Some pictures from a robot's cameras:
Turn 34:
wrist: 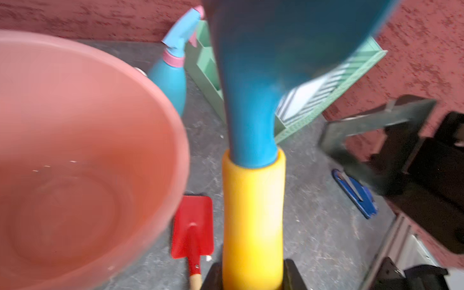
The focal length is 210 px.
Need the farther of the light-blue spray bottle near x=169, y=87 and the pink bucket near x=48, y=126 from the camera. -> I think the light-blue spray bottle.
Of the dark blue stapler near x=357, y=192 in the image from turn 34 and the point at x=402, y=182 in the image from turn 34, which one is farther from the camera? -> I'd go with the dark blue stapler near x=357, y=192 in the image from turn 34.
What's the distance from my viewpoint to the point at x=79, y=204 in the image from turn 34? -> It's about 31.1 cm away.
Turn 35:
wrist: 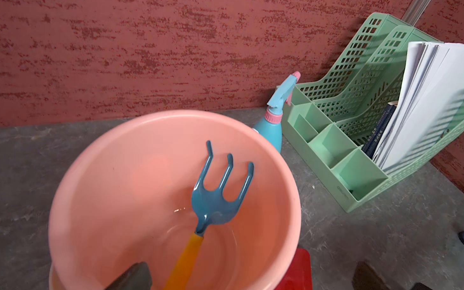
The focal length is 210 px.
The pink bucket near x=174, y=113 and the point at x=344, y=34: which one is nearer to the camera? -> The pink bucket near x=174, y=113 sits closer.
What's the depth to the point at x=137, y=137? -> 25.9 cm, roughly.
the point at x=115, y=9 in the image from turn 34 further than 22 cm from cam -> Yes.
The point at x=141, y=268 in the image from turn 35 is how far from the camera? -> The camera is 9.2 cm from the point at x=141, y=268 in the image from turn 35.
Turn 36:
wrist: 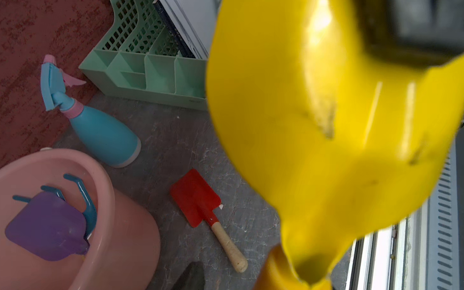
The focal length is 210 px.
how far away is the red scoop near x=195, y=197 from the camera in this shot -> That's 42.0 cm.
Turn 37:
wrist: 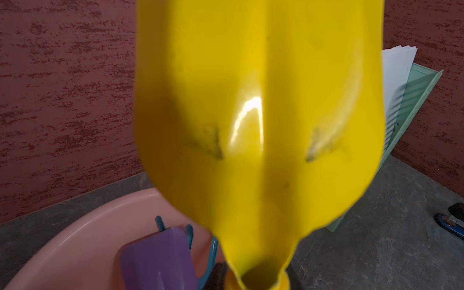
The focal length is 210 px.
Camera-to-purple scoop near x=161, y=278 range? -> Maybe 23.2 cm.
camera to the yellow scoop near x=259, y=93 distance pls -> About 5.5 cm from the camera.
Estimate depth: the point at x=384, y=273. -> 36.6 cm from the camera.
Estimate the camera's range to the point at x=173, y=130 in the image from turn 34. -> 22.8 cm.
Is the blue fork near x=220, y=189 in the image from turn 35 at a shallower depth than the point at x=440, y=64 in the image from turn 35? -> Yes.
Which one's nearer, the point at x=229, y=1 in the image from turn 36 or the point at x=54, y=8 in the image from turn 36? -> The point at x=229, y=1 in the image from turn 36.
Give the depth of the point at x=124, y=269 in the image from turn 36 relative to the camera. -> The depth is 29.8 cm.
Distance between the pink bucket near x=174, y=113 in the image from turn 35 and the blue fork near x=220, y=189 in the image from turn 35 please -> Looks like 11.1 cm.
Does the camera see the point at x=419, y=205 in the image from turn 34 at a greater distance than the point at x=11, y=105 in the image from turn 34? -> No.
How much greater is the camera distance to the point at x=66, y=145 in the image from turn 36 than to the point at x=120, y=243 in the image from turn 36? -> 27.9 cm more distance.
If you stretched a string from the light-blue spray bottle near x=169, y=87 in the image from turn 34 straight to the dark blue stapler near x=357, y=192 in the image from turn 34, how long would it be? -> It comes to 55.5 cm.
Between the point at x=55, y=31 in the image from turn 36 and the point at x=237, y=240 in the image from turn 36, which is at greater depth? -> Probably the point at x=55, y=31 in the image from turn 36.
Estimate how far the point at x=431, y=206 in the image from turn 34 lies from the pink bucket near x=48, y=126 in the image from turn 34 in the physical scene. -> roughly 37.3 cm
